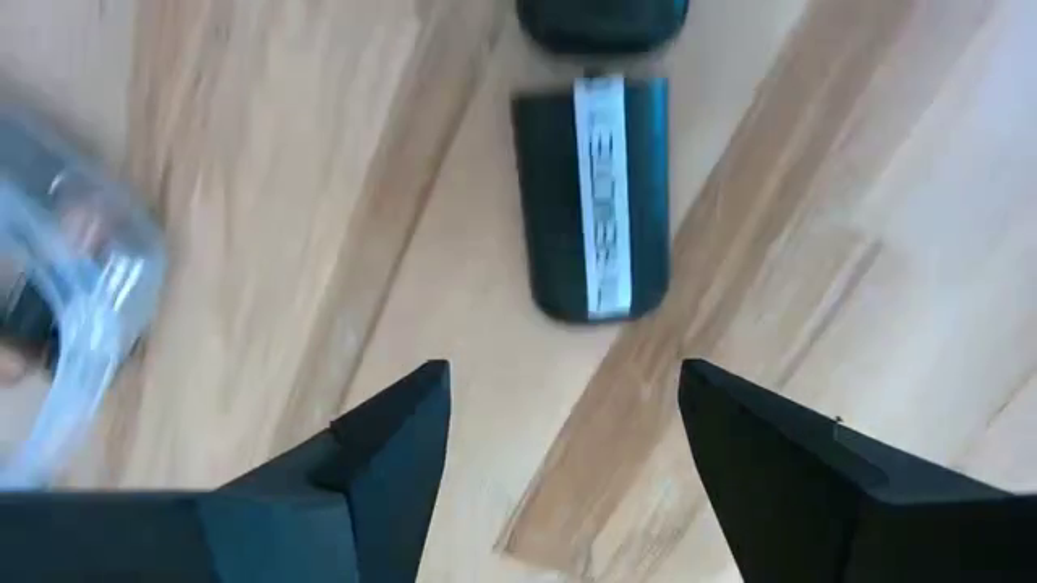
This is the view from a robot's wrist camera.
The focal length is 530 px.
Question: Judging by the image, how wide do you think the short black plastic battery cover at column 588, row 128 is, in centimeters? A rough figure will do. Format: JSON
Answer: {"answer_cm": 4}

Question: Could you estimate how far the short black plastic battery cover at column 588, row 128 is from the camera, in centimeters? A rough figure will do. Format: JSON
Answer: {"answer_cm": 13}

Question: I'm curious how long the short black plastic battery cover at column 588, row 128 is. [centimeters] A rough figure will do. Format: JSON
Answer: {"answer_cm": 6}

